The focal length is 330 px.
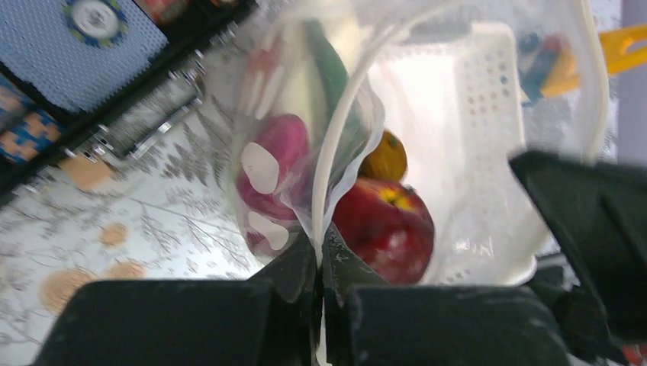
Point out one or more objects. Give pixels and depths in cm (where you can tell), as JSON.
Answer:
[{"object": "white zipper strip", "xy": [336, 130]}, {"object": "purple sweet potato", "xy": [276, 164]}, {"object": "long green pepper", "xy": [333, 72]}, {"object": "red apple", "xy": [385, 229], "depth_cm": 18.5}]

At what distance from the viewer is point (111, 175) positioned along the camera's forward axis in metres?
0.280

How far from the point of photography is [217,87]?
313 mm

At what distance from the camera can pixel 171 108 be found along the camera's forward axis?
0.972ft

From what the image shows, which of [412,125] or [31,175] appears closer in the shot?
[31,175]

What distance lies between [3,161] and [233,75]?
0.187m

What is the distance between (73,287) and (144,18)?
23.0cm

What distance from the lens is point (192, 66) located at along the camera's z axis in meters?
0.272

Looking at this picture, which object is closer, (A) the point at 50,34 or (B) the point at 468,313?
(B) the point at 468,313

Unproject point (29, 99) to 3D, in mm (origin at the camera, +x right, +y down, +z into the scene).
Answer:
(-212, -62, 232)

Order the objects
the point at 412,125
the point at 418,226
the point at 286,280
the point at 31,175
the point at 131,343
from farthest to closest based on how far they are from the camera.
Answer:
the point at 412,125, the point at 31,175, the point at 418,226, the point at 286,280, the point at 131,343

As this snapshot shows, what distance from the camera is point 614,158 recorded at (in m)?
0.604

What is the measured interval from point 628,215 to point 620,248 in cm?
1.5

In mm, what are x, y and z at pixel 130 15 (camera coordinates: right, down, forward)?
(-154, -135, 256)

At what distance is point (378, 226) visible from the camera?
0.608 ft

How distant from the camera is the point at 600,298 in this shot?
0.461ft

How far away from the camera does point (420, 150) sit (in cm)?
37.8

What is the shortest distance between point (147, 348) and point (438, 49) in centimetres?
41.2
